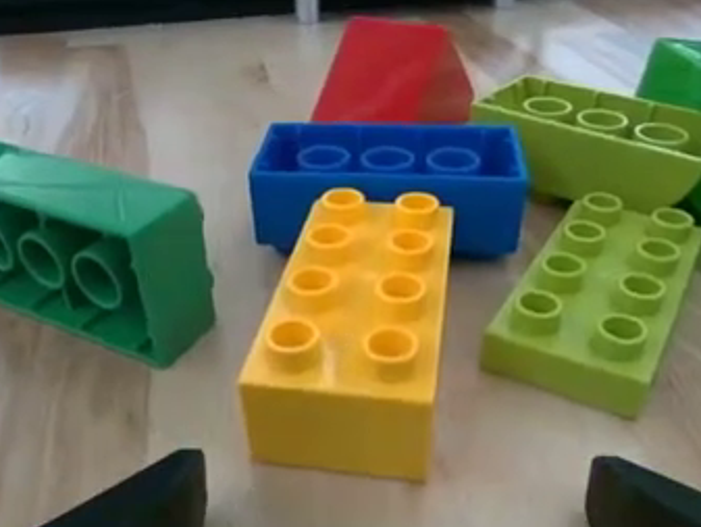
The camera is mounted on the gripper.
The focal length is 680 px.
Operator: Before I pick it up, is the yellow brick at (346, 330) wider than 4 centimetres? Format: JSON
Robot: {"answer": false}
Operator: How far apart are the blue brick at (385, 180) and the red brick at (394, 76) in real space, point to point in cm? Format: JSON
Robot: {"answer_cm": 5.8}
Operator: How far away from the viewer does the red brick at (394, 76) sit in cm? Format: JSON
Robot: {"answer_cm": 19.0}
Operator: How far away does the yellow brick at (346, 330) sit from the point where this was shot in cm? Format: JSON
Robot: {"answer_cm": 11.5}
